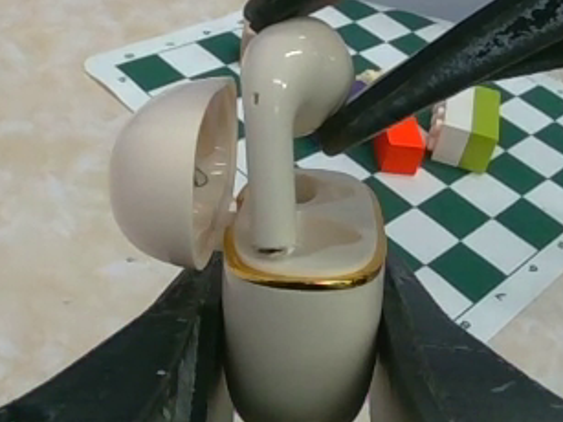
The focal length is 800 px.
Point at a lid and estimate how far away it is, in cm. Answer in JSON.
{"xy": [175, 149], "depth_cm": 9.9}
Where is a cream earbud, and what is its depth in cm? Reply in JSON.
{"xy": [299, 76], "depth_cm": 10.0}
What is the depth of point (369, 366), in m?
0.109
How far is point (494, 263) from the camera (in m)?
0.485
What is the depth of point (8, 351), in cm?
37.3
